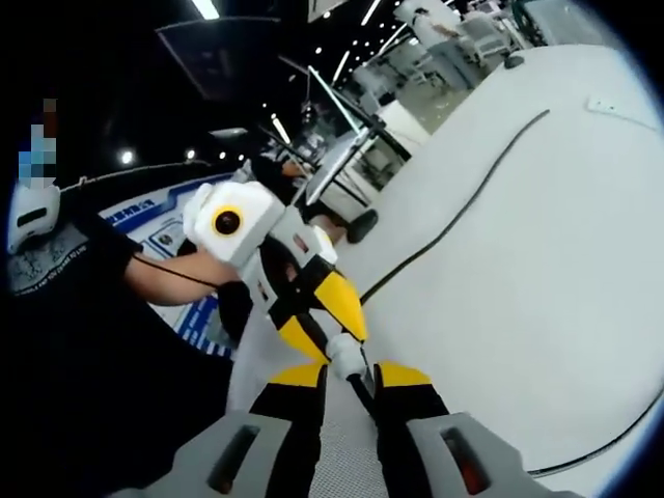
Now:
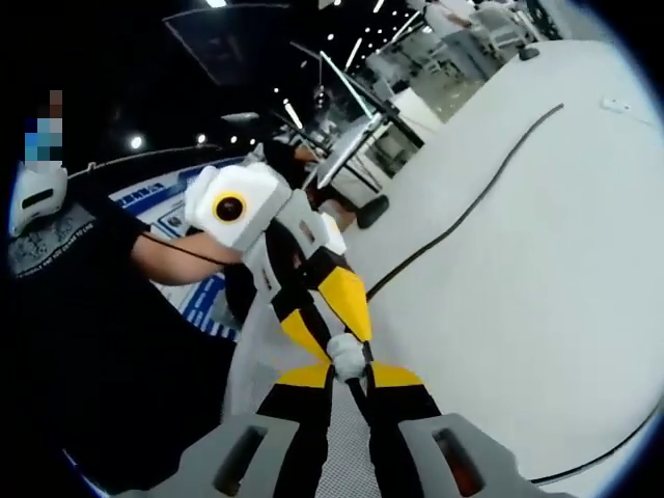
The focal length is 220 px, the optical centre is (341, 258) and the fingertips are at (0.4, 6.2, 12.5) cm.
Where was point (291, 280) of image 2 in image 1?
[287, 289]
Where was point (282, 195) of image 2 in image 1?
[277, 210]
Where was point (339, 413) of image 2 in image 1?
[333, 412]
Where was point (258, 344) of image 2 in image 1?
[255, 361]
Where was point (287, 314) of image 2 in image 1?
[285, 322]
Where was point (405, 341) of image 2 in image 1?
[397, 345]
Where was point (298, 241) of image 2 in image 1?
[292, 252]
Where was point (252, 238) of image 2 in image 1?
[248, 252]
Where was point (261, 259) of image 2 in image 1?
[257, 273]
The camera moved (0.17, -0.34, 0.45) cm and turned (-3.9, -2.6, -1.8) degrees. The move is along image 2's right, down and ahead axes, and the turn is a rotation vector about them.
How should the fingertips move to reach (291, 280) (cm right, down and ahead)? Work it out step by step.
In image 1: (287, 289)
Lens distortion: small
Without the rotation = (287, 289) rotated by (3.9, 2.6, 1.8) degrees = (297, 272)
Disparity in y = 272 - 280 = -8 px, too small to triangulate
Estimated depth ≈ 17.0 cm
Right of the camera = (x - centre x) · depth / focal length = (291 - 341) · 17.0 / 220 = -3.9 cm
Down from the camera = (y - centre y) · depth / focal length = (280 - 258) · 17.0 / 220 = 1.7 cm
Offset = (right, down, depth) - fingertips = (-3.9, 1.7, 17.0) - (0.4, 6.2, 12.5) = (-4.3, -4.5, 4.5) cm
Between the fingers? no
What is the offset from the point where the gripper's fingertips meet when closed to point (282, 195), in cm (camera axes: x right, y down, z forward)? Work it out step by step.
In image 1: (277, 210)
Lens distortion: small
Without the rotation = (277, 210) rotated by (3.9, 2.6, 1.8) degrees = (288, 193)
Disparity in x = 288 - 282 = 6 px, too small to triangulate
Estimated depth ≈ 16.3 cm
Right of the camera ≈ -4.6 cm
Down from the camera ≈ -4.9 cm
Offset = (right, down, depth) - fingertips = (-4.6, -4.9, 16.3) - (0.4, 6.2, 12.5) = (-5.0, -11.1, 3.8) cm
Between the fingers? no
